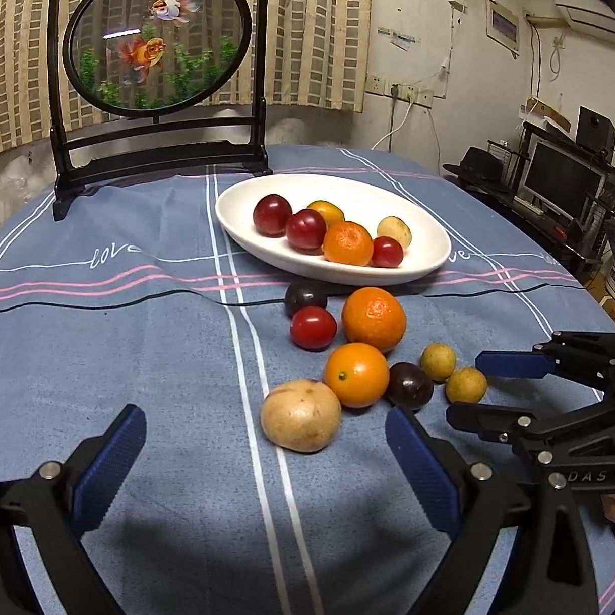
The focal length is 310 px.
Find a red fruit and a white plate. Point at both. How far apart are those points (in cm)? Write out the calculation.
Red fruit: at (313, 328), depth ≈ 19.7 cm
White plate: at (364, 202), depth ≈ 38.2 cm
Difference across the image ≈ 19.2 cm
Depth difference = 38.2 - 19.7 = 18.5 cm
Straight-line distance = √(difference across the image² + depth difference²) = √(19.2² + 18.5²) = 26.7 cm
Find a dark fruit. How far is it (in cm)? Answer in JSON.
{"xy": [271, 212], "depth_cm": 28.8}
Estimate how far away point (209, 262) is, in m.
0.28
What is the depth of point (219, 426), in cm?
16.0
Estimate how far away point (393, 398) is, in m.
0.16
